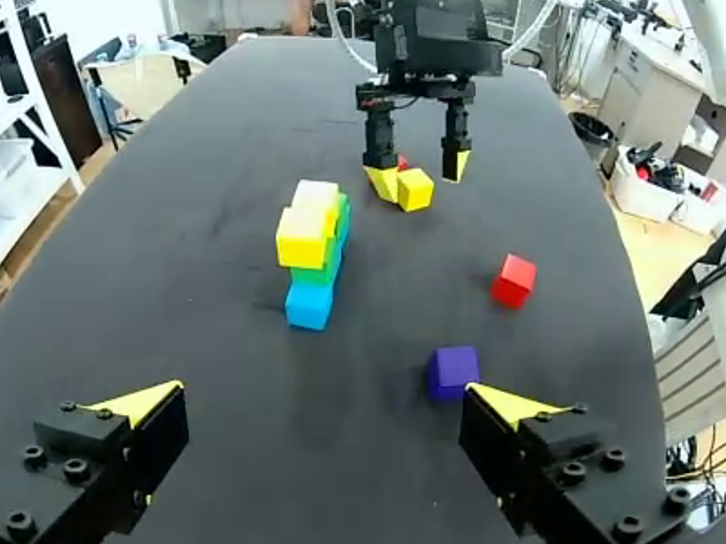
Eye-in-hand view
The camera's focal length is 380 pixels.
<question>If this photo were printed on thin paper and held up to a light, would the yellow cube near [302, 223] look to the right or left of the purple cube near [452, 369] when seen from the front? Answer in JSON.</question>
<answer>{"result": "left"}</answer>
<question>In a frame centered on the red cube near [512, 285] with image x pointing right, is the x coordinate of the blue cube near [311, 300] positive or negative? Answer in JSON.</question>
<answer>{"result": "negative"}</answer>
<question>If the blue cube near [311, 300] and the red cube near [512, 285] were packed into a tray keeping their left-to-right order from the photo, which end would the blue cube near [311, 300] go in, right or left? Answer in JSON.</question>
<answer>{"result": "left"}</answer>
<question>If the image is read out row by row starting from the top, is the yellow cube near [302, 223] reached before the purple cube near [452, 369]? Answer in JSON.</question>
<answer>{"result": "yes"}</answer>
